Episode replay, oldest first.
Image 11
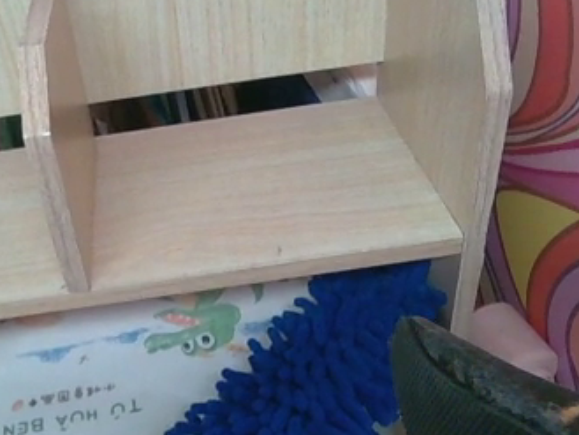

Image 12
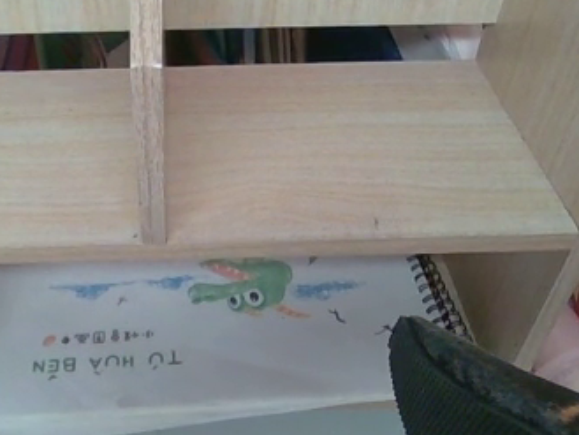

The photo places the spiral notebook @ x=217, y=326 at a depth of 41.0 centimeters.
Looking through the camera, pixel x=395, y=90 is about 40.0 centimeters away.
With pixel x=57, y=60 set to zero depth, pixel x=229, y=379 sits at -22.5 centimeters.
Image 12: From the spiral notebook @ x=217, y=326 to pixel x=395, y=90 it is 16.7 centimeters.
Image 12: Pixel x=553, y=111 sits 34.4 centimeters from the camera.
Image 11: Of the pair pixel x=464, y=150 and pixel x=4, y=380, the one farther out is pixel x=4, y=380.
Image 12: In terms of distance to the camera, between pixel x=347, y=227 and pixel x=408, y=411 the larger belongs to pixel x=347, y=227.
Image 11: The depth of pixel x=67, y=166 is 30.5 centimeters.
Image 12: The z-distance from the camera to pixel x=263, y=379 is 38.7 centimeters.
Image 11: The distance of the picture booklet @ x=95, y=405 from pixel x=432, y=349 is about 32.0 centimeters.
